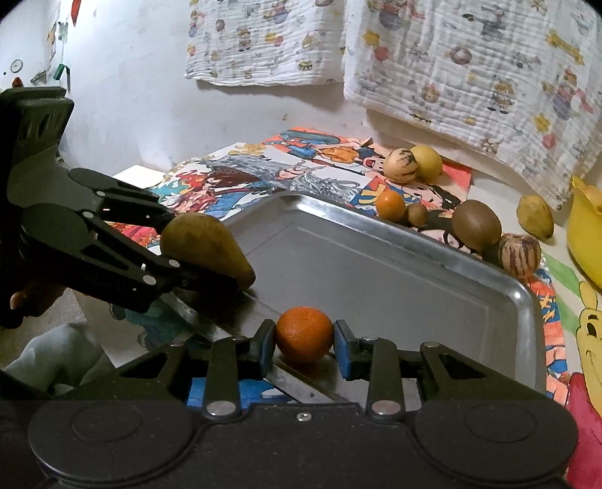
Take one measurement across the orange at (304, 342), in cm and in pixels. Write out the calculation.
True span ≈ 3.0 cm
Opposite edges: (304, 306), (304, 363)
Apparent span = 363 - 306 = 57 px
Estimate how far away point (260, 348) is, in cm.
10.4
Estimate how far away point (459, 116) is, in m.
0.362
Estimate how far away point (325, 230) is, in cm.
28.6
